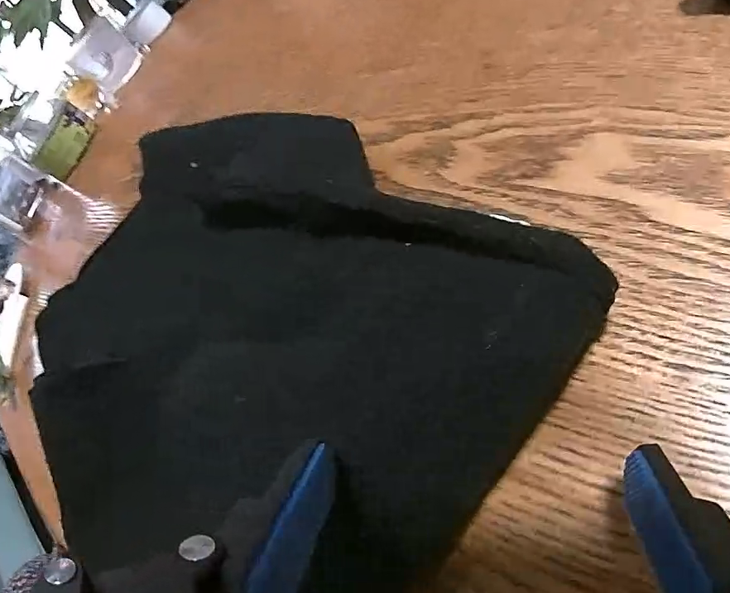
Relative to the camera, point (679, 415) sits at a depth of 132 mm.
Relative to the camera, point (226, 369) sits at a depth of 223 mm.
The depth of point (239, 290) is 245 mm.
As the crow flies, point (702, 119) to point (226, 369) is 227 mm.
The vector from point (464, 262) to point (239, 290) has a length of 115 mm.
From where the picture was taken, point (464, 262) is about 185 mm away.
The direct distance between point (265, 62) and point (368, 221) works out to 244 mm.
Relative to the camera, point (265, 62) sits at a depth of 378 mm.
